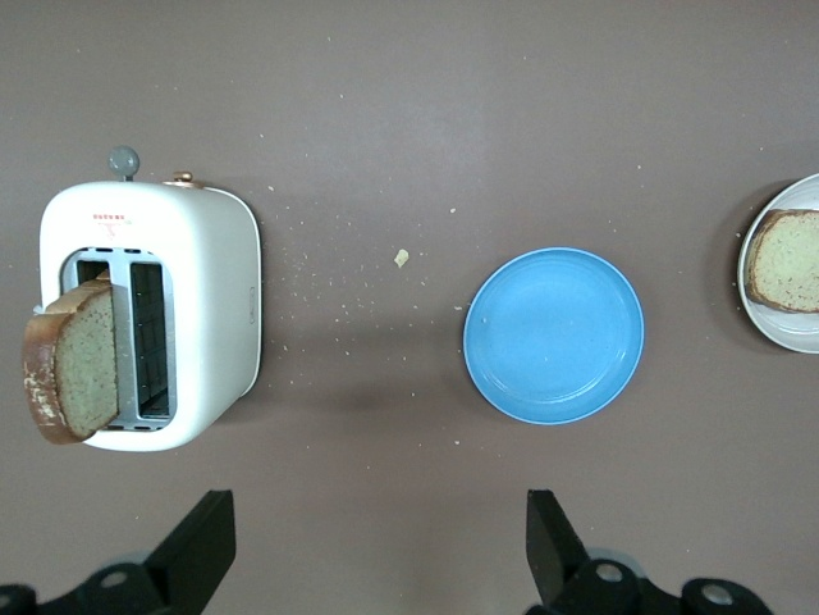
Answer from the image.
Q: How far forward, along the gripper's axis, is the toaster near column 193, row 295 from the tips of the jaws in m?
A: 0.232 m
Q: Which way, up or down in its own camera frame, should the end effector shift to point directly at the toaster near column 193, row 295?
A: up
Q: The toaster near column 193, row 295 on the left side of the tool? (Y/N)
A: Y
